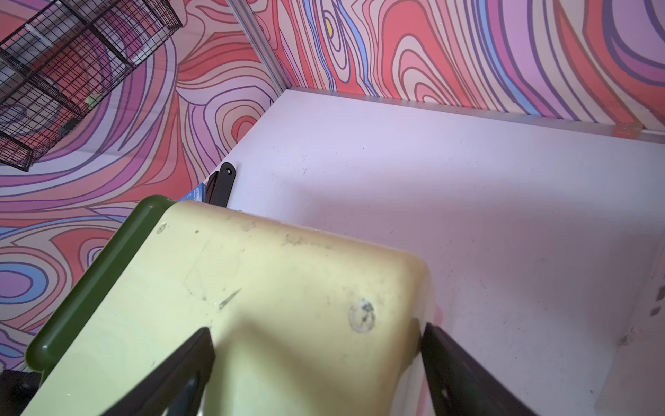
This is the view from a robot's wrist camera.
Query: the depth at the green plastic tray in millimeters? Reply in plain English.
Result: 239 mm or so.
